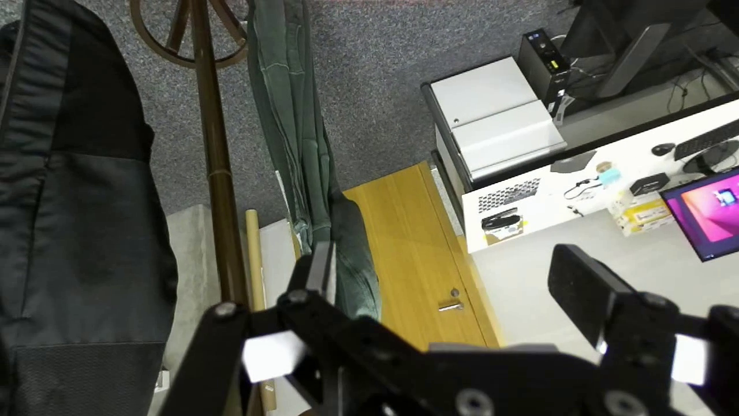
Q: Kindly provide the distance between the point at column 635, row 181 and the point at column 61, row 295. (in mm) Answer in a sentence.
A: The real-world distance between the point at column 635, row 181 and the point at column 61, row 295 is approximately 2341 mm.
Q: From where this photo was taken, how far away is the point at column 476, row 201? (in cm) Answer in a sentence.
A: The estimated depth of the point at column 476, row 201 from the camera is 177.1 cm.
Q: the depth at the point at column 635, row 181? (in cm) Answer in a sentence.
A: The range from the camera to the point at column 635, row 181 is 200.3 cm.
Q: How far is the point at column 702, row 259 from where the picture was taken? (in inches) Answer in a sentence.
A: Measured from the camera, the point at column 702, row 259 is 71.5 in away.
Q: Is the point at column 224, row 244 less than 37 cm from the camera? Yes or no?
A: No.
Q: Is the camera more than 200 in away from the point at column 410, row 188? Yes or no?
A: No.
